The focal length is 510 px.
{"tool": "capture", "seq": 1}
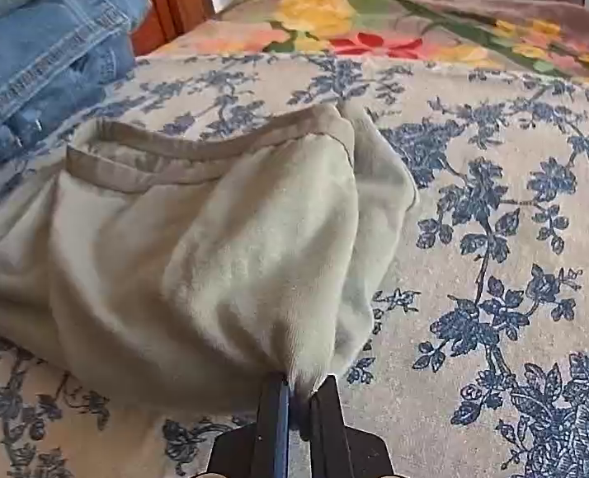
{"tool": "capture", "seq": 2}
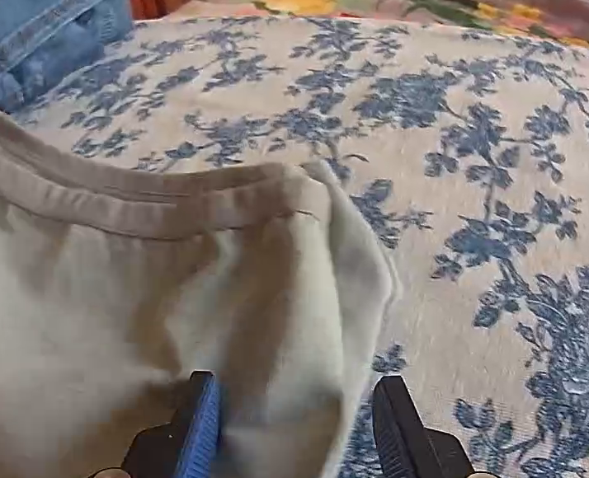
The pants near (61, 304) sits 15 cm from the camera.
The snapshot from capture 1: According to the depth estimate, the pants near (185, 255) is 14 cm from the camera.
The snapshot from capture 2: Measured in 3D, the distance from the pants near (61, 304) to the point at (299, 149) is 14 cm.
